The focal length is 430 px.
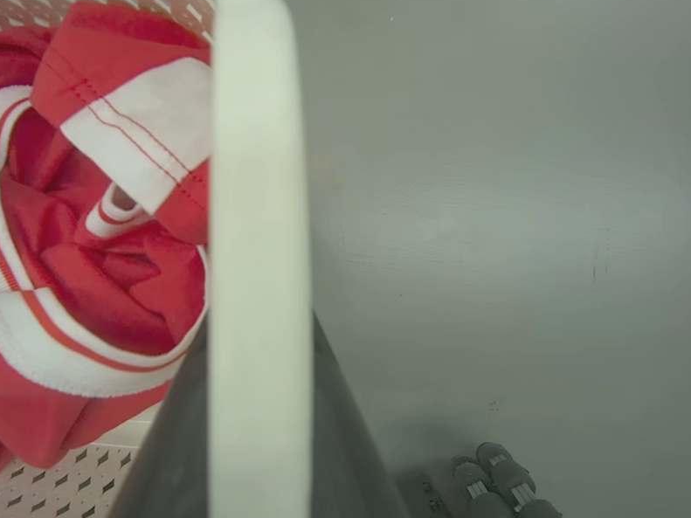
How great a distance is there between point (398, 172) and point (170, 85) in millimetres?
240

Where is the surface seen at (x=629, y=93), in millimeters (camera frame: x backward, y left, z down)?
(-347, -204, -120)

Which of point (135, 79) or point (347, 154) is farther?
point (347, 154)

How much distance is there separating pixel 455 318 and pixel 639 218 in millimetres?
146

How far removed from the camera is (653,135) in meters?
0.343

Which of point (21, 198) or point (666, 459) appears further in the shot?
point (666, 459)

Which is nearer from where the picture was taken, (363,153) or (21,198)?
(21,198)

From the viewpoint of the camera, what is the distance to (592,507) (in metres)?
0.333

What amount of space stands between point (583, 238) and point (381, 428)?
20.7 cm

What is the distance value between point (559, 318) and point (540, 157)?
121 millimetres

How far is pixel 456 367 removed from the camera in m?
0.343

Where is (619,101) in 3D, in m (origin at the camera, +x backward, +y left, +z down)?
(-0.347, -0.198, -0.114)

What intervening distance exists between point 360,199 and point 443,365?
14.6 centimetres

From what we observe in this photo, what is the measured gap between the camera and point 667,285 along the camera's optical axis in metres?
0.337

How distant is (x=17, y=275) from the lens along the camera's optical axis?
13.7 cm

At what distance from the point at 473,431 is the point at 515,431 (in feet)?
0.098

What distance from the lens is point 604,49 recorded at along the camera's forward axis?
0.351 metres

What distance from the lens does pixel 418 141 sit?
0.358 meters

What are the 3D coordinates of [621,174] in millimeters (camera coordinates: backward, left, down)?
(-344, -197, -61)

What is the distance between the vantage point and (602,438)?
334 mm

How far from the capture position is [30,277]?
0.138 metres
